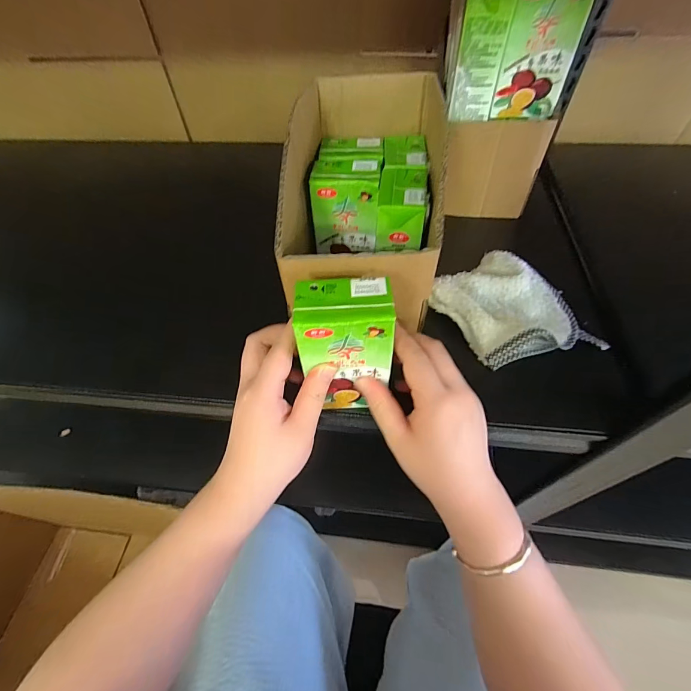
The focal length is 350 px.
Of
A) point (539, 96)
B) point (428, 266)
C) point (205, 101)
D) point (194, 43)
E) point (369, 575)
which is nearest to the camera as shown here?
point (428, 266)

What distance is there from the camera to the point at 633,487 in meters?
1.00

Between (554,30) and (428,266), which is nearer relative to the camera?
(428,266)

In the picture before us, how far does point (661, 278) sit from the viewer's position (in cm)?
62.2

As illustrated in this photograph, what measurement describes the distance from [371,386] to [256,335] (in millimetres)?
95

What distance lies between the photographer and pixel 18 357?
559 millimetres

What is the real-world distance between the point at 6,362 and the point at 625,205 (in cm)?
110.4

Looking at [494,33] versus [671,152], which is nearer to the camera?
[494,33]

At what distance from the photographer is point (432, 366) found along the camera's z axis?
0.802ft

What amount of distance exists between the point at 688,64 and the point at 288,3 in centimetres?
60.5

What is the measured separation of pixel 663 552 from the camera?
0.93 meters

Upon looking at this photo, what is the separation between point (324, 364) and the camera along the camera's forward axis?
24.4 centimetres

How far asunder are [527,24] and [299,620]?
2.235 ft

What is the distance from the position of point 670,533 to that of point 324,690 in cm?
103.4

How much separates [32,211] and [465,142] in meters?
0.63

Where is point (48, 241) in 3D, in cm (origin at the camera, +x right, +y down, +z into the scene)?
(-47.5, -16.7, 55.6)

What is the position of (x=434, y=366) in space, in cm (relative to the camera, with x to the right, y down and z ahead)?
(6.3, 1.5, 24.6)

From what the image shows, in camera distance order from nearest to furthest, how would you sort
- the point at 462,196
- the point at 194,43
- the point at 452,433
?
the point at 452,433
the point at 462,196
the point at 194,43

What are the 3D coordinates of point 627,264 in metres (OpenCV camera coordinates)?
(0.546, -0.157, 0.673)

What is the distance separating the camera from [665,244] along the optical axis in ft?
1.99

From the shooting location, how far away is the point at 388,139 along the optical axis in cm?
35.6

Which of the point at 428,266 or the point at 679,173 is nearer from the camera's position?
the point at 428,266

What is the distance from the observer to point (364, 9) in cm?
49.1
